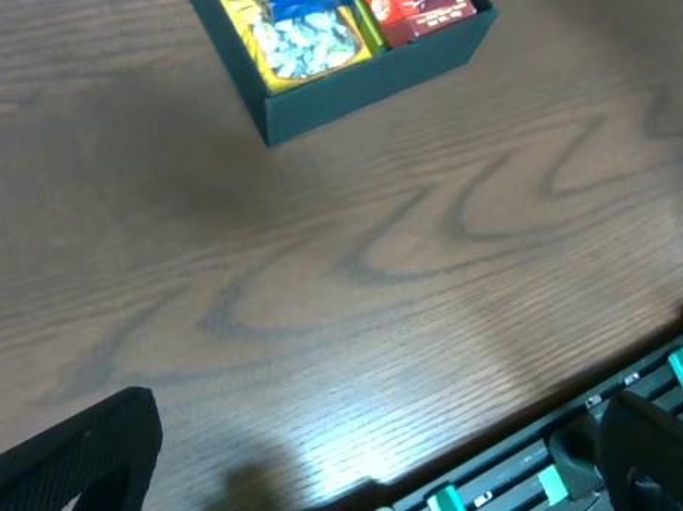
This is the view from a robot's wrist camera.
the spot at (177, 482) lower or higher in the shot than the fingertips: Lower
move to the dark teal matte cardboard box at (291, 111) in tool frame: Left 6.3 cm, then up 0.4 cm, then forward 29.6 cm
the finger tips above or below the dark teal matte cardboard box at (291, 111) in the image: Below
